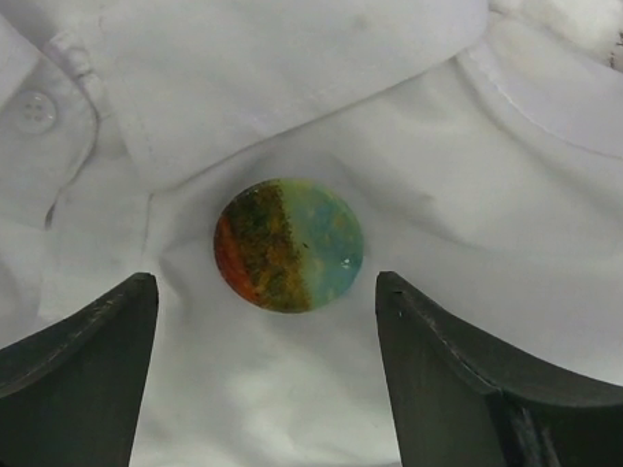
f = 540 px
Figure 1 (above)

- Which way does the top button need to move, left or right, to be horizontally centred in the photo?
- Right
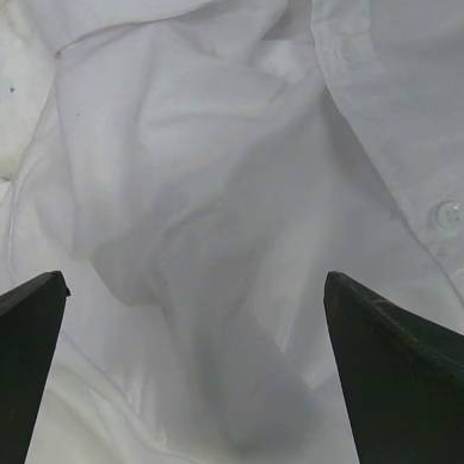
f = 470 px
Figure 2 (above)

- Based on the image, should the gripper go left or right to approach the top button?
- Right
